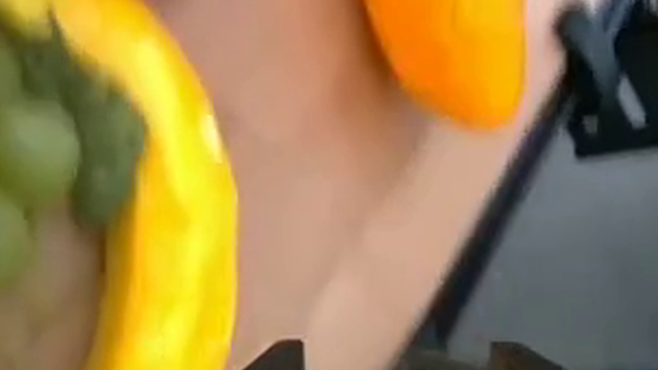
1. Work out how far the point at <68, 35> is from the camera's viewpoint. No need to be exact.
17 cm
2. What's the length of the vector from the point at <59, 44> to the point at <415, 362>? No need to be exact.
16 cm
3. What distance is there between the point at <399, 340> and the point at <537, 16>? No need to be exact.
18 cm
4. The point at <593, 196> — depth? No need to be exact.
182 cm
5. Which object, the point at <415, 362> or the point at <59, 44>, has more distance to the camera?
the point at <415, 362>
6. What's the 3D distance the point at <264, 273> to the point at <593, 196>? No need to be exact.
173 cm
7. For this image, determine the depth of the point at <399, 340>. No need to be exact.
27 cm
8. Looking at this photo, would you say the point at <537, 16> is nearer to the camera than the point at <264, 273>? (yes/no)
no
